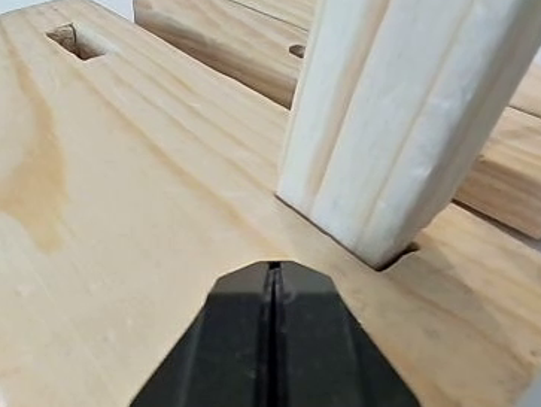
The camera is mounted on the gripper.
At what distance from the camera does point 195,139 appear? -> 14.2 cm
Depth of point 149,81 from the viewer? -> 16.9 cm
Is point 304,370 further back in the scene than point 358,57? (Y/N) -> N
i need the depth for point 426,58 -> 9.1 cm
